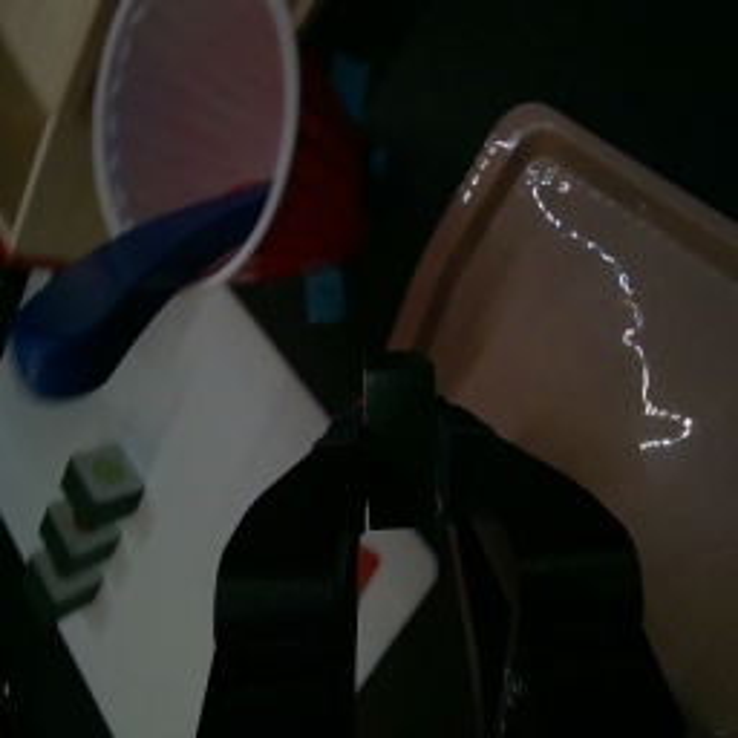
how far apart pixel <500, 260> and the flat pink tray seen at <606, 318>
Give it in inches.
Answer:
1.9
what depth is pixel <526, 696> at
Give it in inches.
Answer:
2.8
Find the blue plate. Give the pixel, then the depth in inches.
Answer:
Can't see any blue plate.
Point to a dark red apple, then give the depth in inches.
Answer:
Not found.
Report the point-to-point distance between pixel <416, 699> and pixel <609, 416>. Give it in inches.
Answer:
5.9
